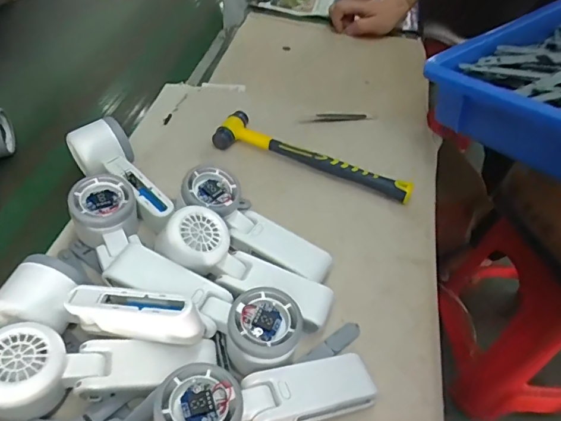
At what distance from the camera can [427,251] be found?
1.607ft

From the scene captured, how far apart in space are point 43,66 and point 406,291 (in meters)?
0.620

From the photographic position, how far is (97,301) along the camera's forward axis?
344 mm

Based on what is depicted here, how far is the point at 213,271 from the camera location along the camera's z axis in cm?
41.6

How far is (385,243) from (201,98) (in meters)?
0.333

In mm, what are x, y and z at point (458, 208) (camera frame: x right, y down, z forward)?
(500, -6, 1292)

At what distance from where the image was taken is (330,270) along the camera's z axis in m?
0.450

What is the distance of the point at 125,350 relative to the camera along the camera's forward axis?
35.1 cm

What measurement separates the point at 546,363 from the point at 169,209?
1.186m

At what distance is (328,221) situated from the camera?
48.7 cm

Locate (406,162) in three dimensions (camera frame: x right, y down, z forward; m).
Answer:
(0.167, -0.064, 0.609)

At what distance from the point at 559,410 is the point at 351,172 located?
958 millimetres

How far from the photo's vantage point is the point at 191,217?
0.408 metres

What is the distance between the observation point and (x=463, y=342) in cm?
113.1

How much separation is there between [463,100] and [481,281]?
0.918 meters

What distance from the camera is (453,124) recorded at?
581 mm

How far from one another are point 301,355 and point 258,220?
0.139 metres

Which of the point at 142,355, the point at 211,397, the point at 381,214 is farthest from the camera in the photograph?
the point at 381,214

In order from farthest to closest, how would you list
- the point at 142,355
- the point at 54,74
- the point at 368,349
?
the point at 54,74 → the point at 368,349 → the point at 142,355

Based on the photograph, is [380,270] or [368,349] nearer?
[368,349]

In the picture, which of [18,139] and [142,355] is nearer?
[142,355]

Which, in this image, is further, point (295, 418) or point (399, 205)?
point (399, 205)

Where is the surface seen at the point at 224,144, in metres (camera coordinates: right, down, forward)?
(-0.067, -0.080, 0.557)
